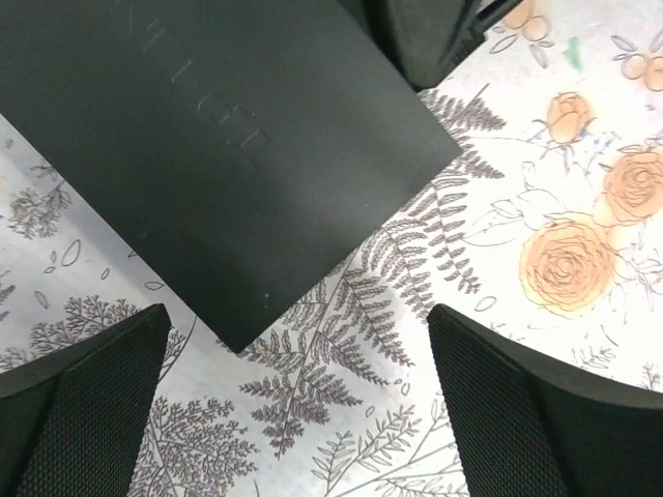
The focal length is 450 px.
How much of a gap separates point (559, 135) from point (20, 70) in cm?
18.6

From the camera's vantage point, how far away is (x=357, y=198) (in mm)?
143

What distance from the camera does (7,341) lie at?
6.25 inches

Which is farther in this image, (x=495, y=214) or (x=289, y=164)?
(x=495, y=214)

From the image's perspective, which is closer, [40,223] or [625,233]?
[40,223]

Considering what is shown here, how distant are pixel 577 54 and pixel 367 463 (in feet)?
0.59

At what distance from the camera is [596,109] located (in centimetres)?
17.5

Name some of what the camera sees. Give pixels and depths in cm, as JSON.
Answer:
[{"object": "black switch", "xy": [198, 155], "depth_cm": 13.6}]

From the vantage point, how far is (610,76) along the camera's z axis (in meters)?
0.17

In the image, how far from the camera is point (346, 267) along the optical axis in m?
0.17

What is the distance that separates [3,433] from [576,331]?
192 mm

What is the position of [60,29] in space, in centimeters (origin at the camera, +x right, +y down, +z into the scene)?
(-8.0, -6.5, 12.7)

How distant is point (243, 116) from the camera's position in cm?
13.6

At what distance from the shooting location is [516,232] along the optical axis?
0.18 m

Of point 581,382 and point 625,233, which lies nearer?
point 581,382

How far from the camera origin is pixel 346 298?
0.17 m

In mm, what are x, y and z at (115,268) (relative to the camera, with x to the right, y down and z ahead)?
(-80, 7, 161)

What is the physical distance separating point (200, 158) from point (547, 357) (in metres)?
0.11
